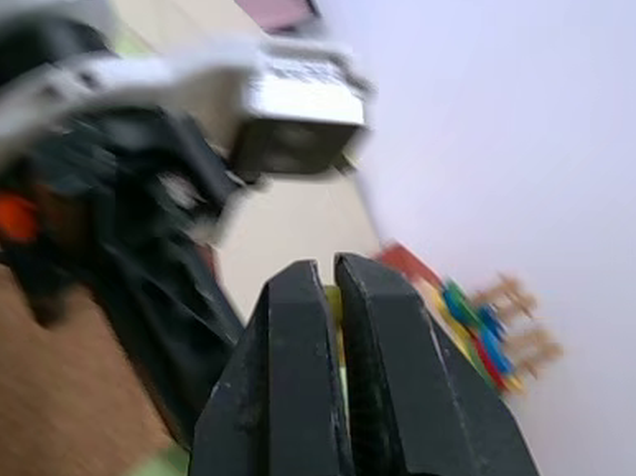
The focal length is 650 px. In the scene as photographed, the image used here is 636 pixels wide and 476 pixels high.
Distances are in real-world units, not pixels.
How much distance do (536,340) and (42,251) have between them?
0.652 meters

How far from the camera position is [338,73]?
0.604 ft

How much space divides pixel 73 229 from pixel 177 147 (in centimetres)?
3.1

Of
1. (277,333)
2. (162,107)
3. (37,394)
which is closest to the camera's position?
(277,333)

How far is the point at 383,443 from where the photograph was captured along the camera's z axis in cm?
6.7

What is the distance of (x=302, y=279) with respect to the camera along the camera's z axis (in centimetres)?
8.6

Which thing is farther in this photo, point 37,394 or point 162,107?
point 37,394

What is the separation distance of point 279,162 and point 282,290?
112mm

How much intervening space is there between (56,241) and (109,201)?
2.0 cm

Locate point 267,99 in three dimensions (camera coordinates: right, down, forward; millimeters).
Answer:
(-14, -37, 172)

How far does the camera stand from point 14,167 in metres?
0.151

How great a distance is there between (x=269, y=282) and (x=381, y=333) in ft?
0.057

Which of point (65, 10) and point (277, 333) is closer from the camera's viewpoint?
point (277, 333)

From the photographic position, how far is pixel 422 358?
0.237 ft

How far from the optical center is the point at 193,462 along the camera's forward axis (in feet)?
0.210

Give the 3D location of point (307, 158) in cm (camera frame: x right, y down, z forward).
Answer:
(-0.3, -2.3, 19.1)

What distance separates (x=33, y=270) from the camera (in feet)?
0.512

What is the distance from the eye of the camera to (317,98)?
17.7 cm

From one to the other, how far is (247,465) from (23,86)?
135mm

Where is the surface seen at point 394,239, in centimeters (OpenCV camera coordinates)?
(10.2, 0.2, 89.6)

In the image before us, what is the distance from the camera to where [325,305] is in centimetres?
8.0

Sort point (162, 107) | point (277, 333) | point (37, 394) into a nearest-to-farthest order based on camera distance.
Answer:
point (277, 333)
point (162, 107)
point (37, 394)
